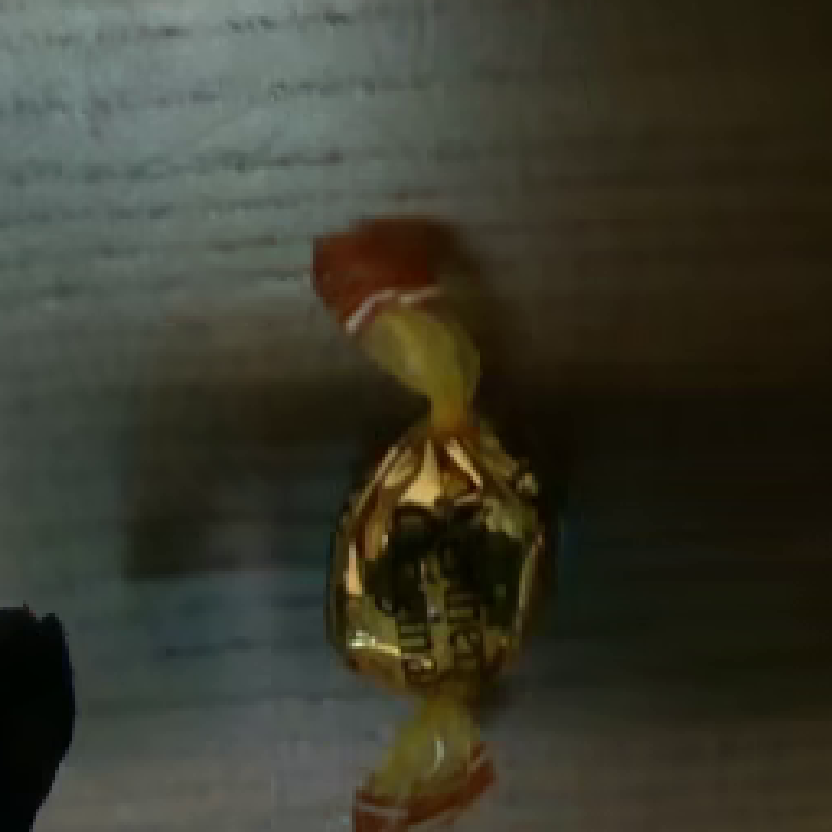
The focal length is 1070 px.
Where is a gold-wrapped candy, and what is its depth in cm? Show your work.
Position in the image: (442, 526)
Opposite edges: (337, 530), (542, 523)
Span in the image = √((542 - 337)² + (530 - 523)²) = 205 px
True span ≈ 1.9 cm
Depth = focal length · true span / span in the image = 1070 · 1.9 / 205 = 9.9 cm
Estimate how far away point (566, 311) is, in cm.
10.8
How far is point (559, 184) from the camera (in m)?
0.104
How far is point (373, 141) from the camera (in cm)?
10.2
